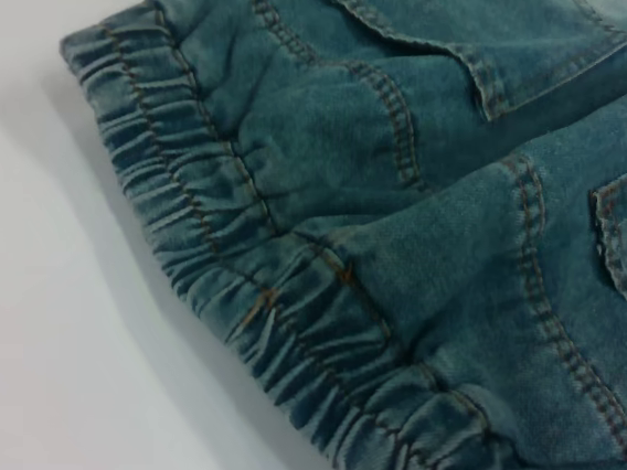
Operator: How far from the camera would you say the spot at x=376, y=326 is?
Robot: 22.2 cm
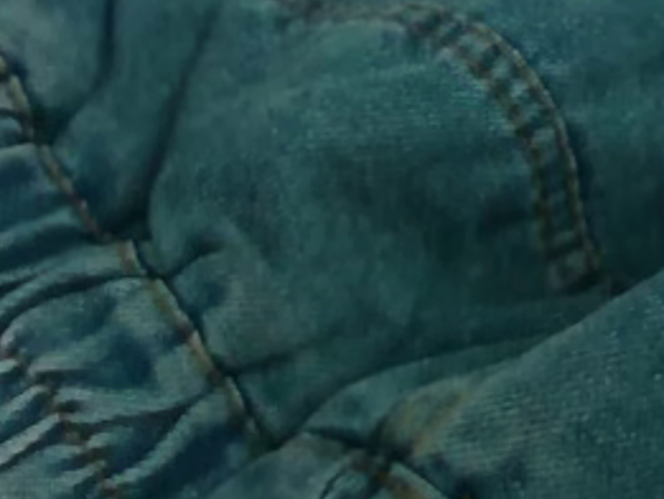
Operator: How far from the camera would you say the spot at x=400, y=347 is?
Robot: 23.2 cm
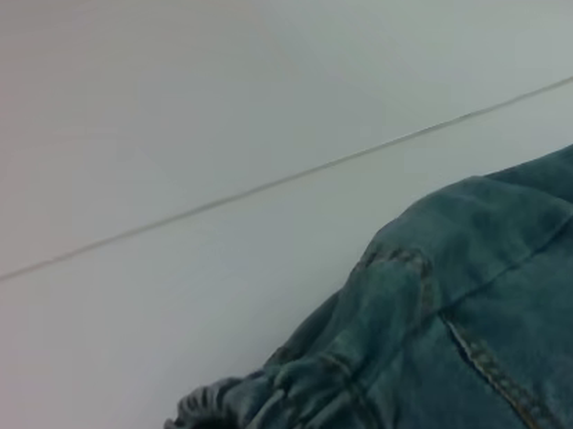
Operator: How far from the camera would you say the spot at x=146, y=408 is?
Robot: 31.0 cm
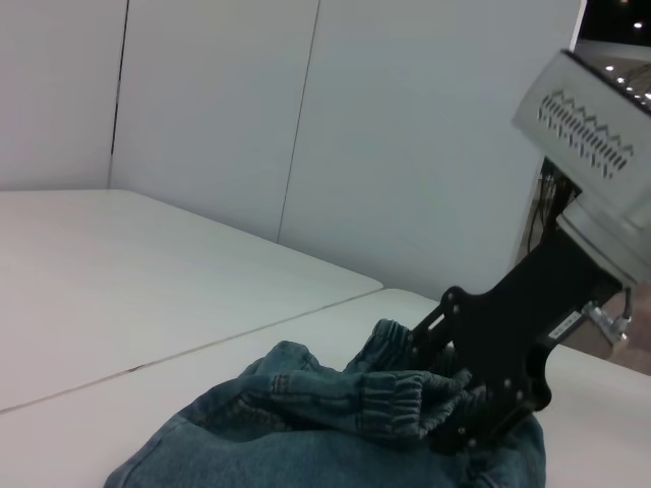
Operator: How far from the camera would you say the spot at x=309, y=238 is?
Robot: 102.5 cm
